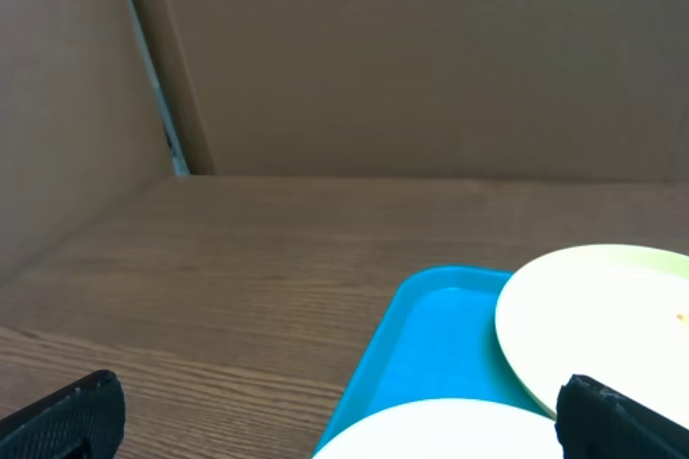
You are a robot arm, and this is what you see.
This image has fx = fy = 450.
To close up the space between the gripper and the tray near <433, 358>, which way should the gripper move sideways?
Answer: Right
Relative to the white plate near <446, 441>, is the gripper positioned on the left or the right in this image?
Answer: Left
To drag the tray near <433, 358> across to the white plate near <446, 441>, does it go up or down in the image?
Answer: Down
